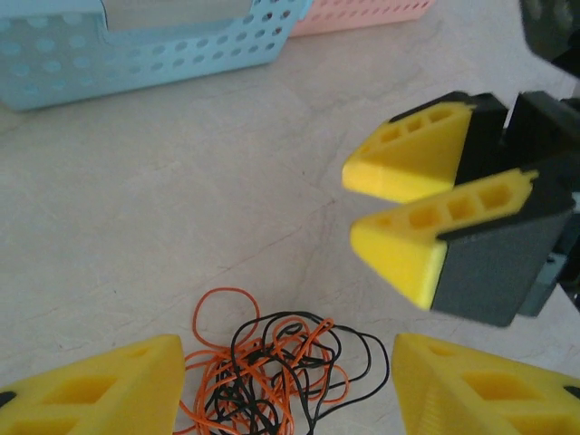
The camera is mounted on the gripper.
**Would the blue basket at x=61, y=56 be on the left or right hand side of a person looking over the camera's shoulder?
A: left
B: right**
A

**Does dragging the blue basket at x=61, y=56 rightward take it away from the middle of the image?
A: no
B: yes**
A

